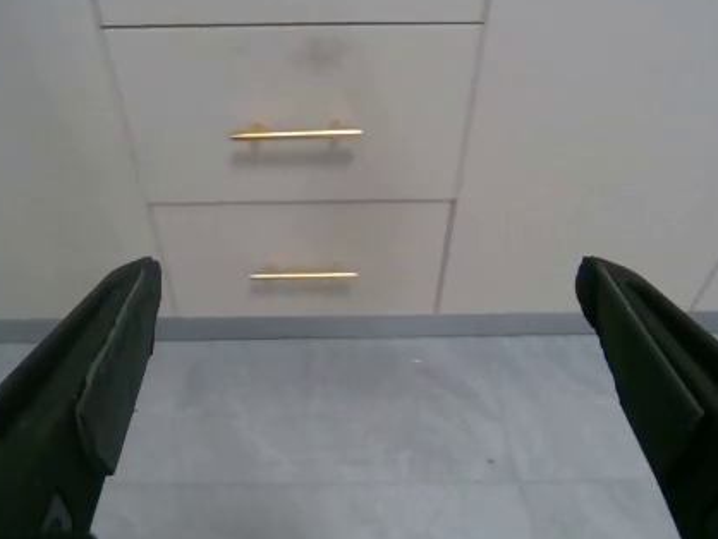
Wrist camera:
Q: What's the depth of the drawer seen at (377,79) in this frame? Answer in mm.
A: 642 millimeters.
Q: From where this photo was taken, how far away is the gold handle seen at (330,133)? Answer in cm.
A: 66.8 centimeters.
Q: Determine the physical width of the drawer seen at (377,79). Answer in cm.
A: 21.8 centimeters.
